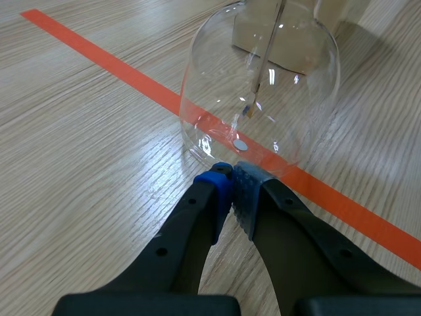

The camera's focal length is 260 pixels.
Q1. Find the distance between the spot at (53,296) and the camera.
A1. 5 inches

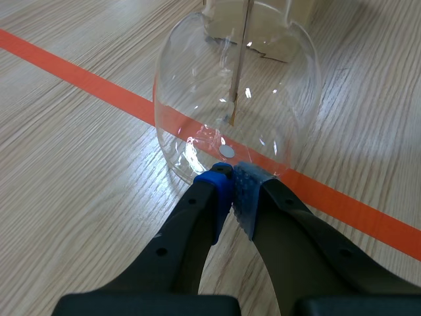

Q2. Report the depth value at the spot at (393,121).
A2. 8 inches

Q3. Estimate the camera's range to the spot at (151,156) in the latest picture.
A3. 7 inches

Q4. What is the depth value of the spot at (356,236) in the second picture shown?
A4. 6 inches

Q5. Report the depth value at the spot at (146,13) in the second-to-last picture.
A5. 12 inches

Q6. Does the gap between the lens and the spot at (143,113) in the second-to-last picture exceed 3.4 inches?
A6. Yes

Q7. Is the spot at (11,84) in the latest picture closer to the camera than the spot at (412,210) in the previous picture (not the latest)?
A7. No

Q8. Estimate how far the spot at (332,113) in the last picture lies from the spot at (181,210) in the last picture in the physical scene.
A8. 7 inches

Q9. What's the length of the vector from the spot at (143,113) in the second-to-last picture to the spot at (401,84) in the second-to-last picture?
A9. 10 inches

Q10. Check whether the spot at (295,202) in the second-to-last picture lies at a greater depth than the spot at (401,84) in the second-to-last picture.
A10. No

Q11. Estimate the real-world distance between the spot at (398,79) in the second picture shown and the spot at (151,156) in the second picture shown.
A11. 9 inches

